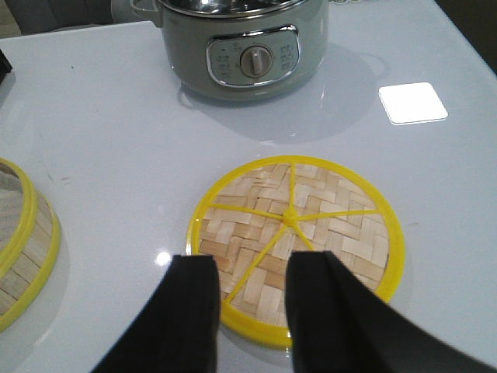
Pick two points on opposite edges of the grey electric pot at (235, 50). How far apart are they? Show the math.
Actual size ≈ 22.2 cm
Opposite edges: (167, 50), (324, 50)
Size in the image = 324 - 167 = 157 px
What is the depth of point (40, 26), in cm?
133.5
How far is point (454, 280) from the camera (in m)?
0.370
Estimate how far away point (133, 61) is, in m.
0.660
